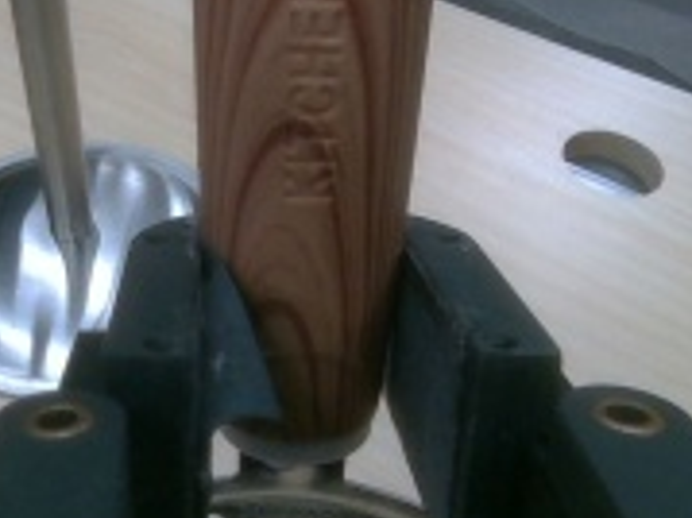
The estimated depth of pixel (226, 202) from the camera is 9.2 centimetres.
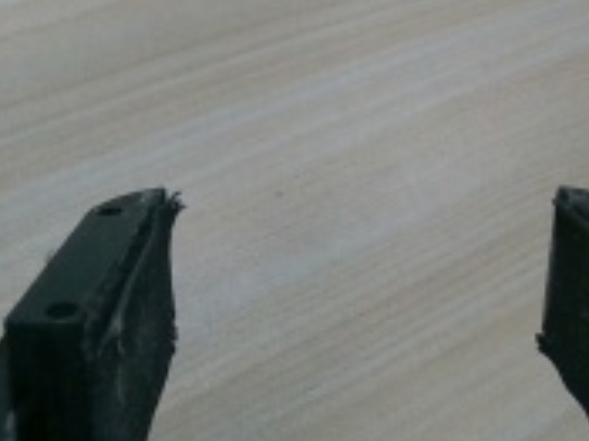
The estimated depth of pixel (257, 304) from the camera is 16.4 centimetres.
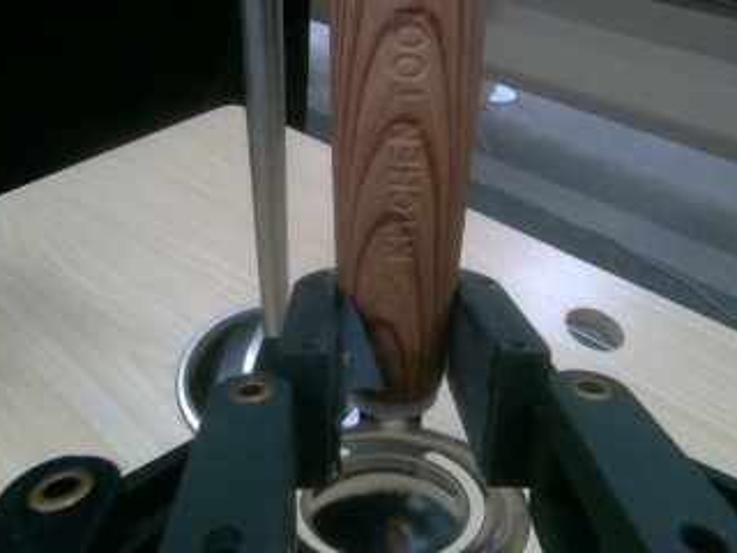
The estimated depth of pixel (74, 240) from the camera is 45.7 centimetres.
